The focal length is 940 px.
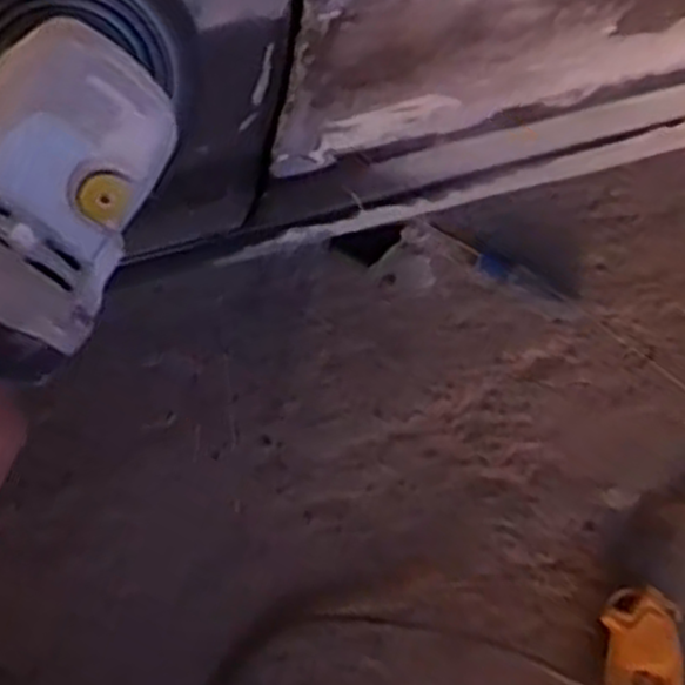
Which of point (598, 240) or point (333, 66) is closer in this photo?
point (333, 66)

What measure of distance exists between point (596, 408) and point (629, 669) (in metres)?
0.213

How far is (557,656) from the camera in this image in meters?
0.697

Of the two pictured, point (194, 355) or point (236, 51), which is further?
point (194, 355)

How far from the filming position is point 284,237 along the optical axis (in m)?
0.560

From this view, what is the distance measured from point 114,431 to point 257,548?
0.161 metres

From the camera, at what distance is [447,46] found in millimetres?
416

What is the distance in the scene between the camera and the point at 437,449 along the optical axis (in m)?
0.790

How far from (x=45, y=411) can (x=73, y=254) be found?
1.811 feet

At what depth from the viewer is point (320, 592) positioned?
72.1 cm

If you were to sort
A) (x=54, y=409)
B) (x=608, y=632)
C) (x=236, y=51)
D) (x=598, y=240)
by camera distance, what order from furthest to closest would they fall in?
1. (x=598, y=240)
2. (x=54, y=409)
3. (x=608, y=632)
4. (x=236, y=51)

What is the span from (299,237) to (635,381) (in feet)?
1.246

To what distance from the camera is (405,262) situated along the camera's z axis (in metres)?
0.868

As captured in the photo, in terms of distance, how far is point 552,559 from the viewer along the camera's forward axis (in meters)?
0.737

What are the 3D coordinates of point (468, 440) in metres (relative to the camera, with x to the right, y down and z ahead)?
(0.104, 0.081, 0.794)

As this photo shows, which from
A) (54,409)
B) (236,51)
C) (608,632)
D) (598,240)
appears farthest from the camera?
(598,240)

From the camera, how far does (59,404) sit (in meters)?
0.786

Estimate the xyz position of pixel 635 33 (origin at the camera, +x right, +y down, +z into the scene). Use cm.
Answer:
(14.0, -14.8, 46.0)

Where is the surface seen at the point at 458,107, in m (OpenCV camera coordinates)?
(0.058, -0.117, 0.472)

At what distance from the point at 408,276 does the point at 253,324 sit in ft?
0.491

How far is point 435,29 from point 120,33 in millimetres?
148

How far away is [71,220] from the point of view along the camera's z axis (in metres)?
0.265
